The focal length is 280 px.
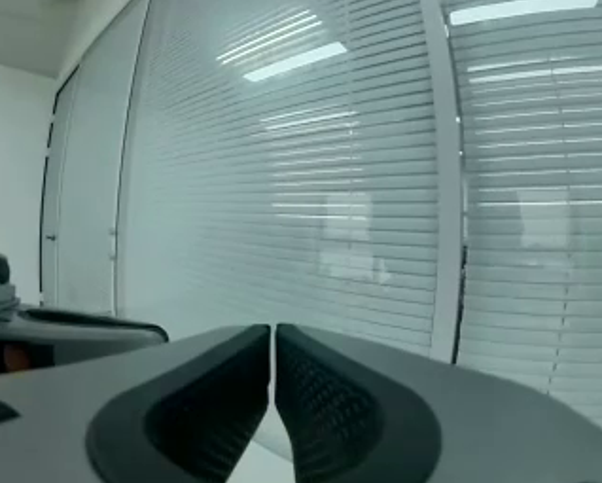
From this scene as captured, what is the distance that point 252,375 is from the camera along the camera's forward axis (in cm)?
9.9

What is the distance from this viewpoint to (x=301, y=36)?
1.712 ft

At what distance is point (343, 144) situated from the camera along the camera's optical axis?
49.5cm

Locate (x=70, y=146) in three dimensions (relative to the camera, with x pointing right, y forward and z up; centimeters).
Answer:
(-150.5, 146.8, 56.8)

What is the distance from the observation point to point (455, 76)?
37.2 cm

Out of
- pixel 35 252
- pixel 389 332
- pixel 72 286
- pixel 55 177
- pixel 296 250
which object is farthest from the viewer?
pixel 35 252

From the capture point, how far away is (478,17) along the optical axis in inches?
13.34

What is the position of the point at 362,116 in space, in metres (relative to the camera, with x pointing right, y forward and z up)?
(0.112, 0.471, 0.219)

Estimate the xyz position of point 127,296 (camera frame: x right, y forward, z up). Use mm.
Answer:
(-639, 971, -223)

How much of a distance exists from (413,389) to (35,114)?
3406 millimetres

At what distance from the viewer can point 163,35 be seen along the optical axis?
0.839 meters

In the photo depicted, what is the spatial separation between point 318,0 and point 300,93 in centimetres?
22.7

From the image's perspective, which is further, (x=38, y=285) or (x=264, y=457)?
(x=38, y=285)

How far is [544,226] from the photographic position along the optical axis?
0.336 m

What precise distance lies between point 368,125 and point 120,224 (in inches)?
38.91

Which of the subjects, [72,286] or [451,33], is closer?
[451,33]

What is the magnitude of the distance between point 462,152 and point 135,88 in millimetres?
1182

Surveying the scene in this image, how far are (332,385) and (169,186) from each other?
84.5 cm

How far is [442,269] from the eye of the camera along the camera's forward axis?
1.299 ft

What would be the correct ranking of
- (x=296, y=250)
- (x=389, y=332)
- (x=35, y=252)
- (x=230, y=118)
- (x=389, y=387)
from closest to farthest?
(x=389, y=387) → (x=389, y=332) → (x=296, y=250) → (x=230, y=118) → (x=35, y=252)

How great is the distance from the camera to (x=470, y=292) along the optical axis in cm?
39.8

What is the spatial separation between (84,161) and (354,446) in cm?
175.4

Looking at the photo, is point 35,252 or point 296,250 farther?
point 35,252
